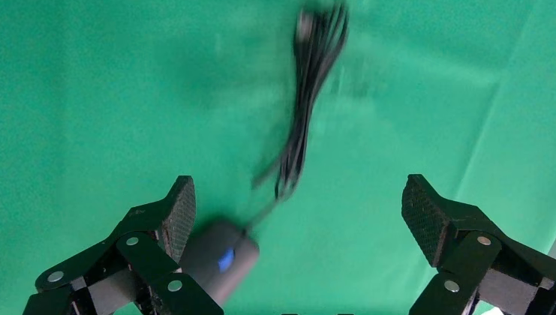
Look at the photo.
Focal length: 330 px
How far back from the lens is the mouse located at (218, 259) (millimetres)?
It's 266 mm away.
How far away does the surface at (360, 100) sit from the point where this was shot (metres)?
It's roughly 0.27 m from the lens.
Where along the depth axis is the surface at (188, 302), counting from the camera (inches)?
Looks like 3 in.
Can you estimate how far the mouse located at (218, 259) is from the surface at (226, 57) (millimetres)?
I'd say 159 mm.
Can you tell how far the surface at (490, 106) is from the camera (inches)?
The surface at (490, 106) sits about 12 in away.
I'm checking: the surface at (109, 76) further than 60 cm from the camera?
No.
